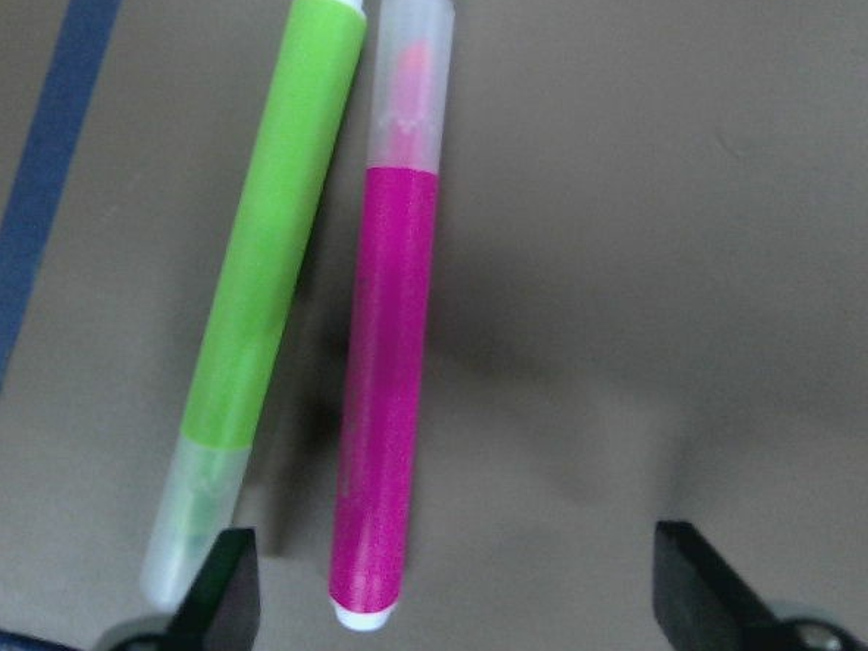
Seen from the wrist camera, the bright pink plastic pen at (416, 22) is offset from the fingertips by 0.009 metres left.
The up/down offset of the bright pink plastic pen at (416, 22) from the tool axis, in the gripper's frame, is 0.116 metres up.
